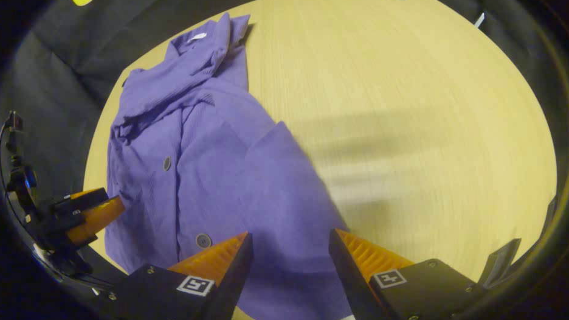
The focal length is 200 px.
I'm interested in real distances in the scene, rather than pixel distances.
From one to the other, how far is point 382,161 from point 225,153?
0.521ft

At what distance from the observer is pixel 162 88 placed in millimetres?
251

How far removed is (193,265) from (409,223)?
16.8 cm

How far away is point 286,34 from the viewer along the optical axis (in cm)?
26.5

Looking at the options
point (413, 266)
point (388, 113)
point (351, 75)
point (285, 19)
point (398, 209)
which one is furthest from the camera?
point (285, 19)

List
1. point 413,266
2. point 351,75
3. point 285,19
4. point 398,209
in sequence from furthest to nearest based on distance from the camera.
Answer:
point 285,19 → point 351,75 → point 398,209 → point 413,266

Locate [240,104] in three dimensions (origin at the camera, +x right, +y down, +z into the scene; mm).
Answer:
(-50, -71, 210)

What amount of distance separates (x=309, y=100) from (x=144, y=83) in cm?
31.4

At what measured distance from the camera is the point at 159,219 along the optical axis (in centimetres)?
20.5

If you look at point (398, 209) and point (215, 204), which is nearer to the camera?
point (398, 209)

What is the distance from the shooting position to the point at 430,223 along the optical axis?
0.425ft

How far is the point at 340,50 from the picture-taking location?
0.718 ft

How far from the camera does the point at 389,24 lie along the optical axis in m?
0.21

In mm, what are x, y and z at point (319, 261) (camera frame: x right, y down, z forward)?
(29, 96, 141)

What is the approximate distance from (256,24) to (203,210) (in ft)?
1.30

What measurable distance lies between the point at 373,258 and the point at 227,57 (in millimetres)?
330

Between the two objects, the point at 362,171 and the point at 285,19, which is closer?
the point at 362,171

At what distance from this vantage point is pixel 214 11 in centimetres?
39.9

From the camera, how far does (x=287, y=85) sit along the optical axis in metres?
0.23

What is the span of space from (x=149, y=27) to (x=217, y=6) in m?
0.27

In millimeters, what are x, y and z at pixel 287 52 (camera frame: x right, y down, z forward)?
(4, -178, 247)

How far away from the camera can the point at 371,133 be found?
0.573 feet

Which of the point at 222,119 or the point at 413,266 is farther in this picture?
the point at 222,119
